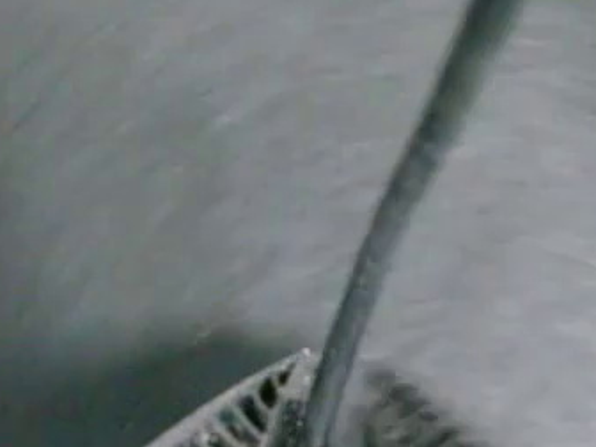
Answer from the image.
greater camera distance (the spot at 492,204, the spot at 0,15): spot at 0,15
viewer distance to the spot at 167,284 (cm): 15.8
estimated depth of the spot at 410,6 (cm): 15.9
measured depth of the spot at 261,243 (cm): 15.5
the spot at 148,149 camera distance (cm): 16.5
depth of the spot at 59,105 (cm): 17.2
